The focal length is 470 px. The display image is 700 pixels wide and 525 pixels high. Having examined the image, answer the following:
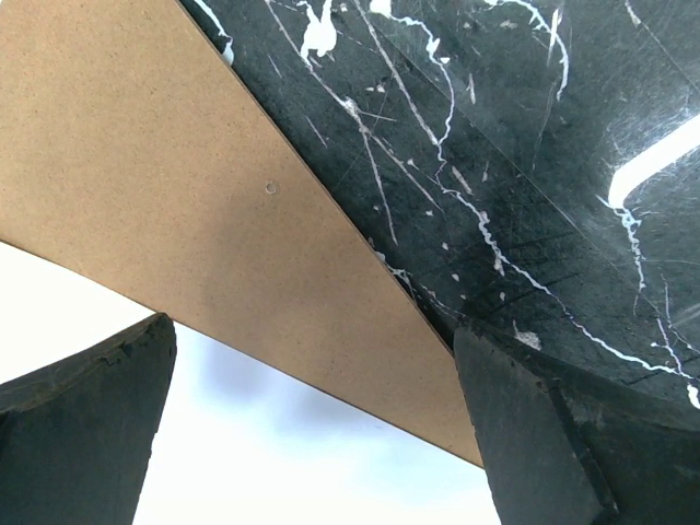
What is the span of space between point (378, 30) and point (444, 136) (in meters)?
0.033

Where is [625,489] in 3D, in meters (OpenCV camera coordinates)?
(0.039, 0.033, 0.069)

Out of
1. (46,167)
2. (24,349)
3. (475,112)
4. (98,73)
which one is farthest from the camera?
(24,349)

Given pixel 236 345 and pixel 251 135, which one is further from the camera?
pixel 236 345

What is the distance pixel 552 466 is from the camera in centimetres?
9.0

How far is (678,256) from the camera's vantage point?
5.05 inches

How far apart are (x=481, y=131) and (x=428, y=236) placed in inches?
1.32

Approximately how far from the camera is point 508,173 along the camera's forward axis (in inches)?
5.14

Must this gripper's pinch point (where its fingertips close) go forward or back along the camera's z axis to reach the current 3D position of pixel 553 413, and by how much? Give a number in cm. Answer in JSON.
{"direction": "back", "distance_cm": 5.9}

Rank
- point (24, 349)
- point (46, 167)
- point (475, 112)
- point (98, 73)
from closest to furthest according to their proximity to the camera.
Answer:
point (475, 112)
point (98, 73)
point (46, 167)
point (24, 349)

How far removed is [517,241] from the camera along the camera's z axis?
0.137 metres

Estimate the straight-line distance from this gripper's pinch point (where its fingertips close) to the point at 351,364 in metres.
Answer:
0.028

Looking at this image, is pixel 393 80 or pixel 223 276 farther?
pixel 223 276

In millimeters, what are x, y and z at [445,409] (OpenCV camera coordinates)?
(33, 51, 165)

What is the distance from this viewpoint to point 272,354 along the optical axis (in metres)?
0.176

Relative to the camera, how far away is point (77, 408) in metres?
0.086

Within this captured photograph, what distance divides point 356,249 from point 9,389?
9.5cm

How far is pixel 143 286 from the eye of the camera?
0.587ft

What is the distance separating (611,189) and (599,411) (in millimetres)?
70

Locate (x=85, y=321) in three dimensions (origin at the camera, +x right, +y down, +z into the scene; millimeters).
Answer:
(-113, 25, 195)

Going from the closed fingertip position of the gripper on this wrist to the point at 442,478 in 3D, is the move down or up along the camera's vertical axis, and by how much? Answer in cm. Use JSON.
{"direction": "down", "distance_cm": 6.2}

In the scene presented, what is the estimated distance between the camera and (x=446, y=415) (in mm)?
165

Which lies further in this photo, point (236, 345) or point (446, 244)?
point (236, 345)

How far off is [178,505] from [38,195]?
0.164 m

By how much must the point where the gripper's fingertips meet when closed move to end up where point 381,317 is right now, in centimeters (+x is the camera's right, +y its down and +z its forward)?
(2.1, -0.1, 0.7)

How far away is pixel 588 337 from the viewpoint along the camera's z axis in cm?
14.4

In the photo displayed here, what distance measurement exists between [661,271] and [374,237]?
0.079m
